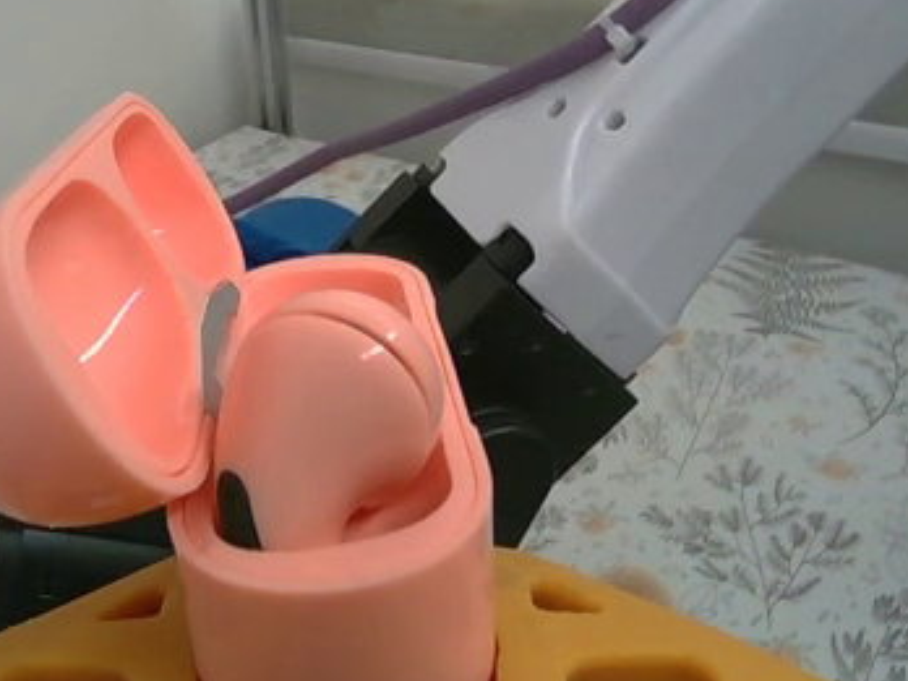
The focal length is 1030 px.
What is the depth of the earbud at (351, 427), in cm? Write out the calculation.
Actual span: about 1.4 cm
Endpoints: (219, 405), (433, 441)
Span in the image = sqrt((433 - 219)^2 + (441 - 405)^2) = 217 px
Distance from the camera = focal length * actual span / span in the image = 1030 * 1.4 / 217 = 6.6 cm
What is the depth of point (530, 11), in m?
0.94
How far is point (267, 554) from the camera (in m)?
0.06
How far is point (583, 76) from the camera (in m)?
0.26
